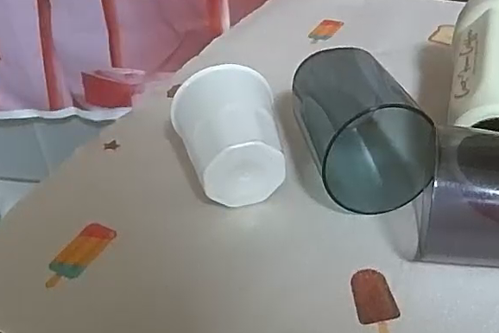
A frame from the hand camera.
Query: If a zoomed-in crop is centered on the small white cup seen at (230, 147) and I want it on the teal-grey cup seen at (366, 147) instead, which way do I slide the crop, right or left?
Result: right
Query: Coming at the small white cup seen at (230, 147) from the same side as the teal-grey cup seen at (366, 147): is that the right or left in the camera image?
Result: right
